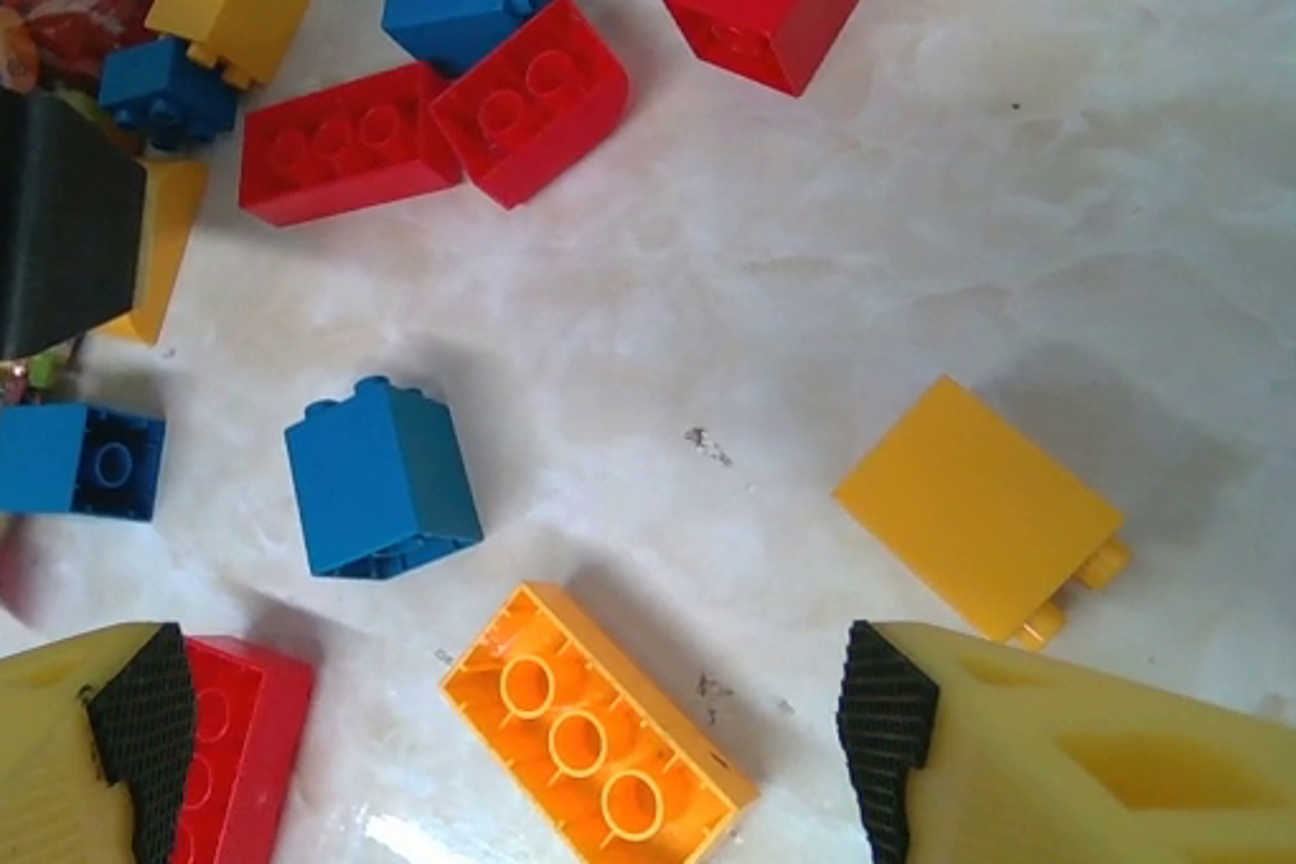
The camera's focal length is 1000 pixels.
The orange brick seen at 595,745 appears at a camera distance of 0.210 m.
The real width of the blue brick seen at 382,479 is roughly 0.043 m.
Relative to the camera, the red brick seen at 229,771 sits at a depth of 0.242 m.
